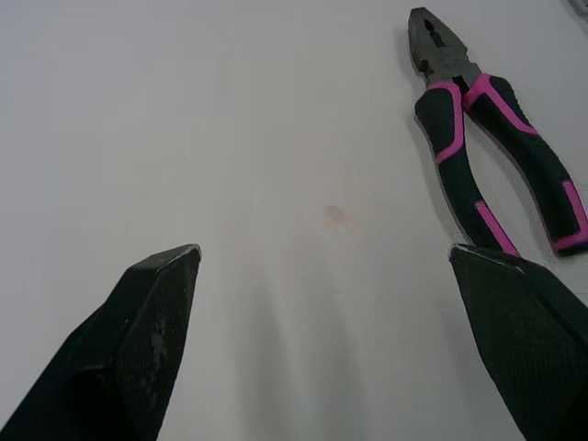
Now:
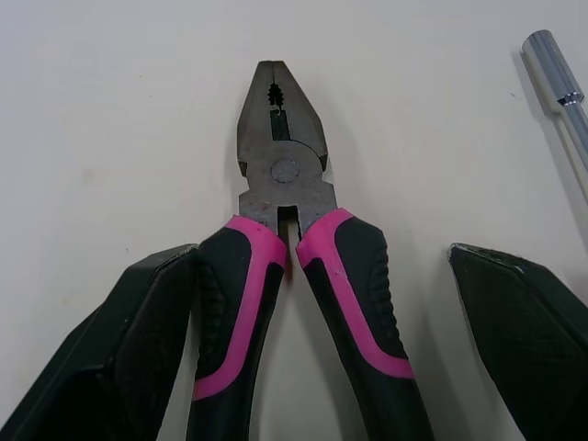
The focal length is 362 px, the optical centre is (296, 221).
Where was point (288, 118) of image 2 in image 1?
[440, 35]
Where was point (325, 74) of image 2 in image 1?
[440, 15]
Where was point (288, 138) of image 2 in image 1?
[444, 45]
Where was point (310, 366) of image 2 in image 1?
[483, 149]
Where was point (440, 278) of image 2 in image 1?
[536, 106]
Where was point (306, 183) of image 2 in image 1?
[462, 64]
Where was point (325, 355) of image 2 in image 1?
[489, 144]
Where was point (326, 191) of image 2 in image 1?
[474, 66]
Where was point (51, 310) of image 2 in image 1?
[337, 148]
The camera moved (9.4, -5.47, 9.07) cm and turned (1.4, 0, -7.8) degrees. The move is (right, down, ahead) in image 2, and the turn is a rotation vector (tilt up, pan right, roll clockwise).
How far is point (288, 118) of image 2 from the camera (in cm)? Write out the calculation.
Match in image 1: (440, 35)
Lens distortion: small
With the camera's turn undone = (440, 35) rotated by (-1.4, 0, 7.8) degrees = (461, 67)
Parallax in x = 461 − 288 = 173 px
Pixels from centre = 461 − 296 = 165 px
Depth = (focal length × move right − pixels from centre × move ahead) ÷ parallax = (362 × 9.4 − 165 × 9.07) ÷ 173 = (3402.8 − 1496.55) ÷ 173 = 1906.25 ÷ 173 = 11.0 cm
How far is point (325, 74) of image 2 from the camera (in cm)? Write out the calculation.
Match in image 1: (440, 15)
Lens distortion: small
With the camera's turn undone = (440, 15) rotated by (-1.4, 0, 7.8) degrees = (464, 48)
Parallax in x = 464 − 325 = 139 px
Pixels from centre = 464 − 296 = 168 px
Depth = (focal length × move right − pixels from centre × move ahead) ÷ parallax = (362 × 9.4 − 168 × 9.07) ÷ 139 = (3402.8 − 1523.76) ÷ 139 = 1879.04 ÷ 139 = 13.5 cm
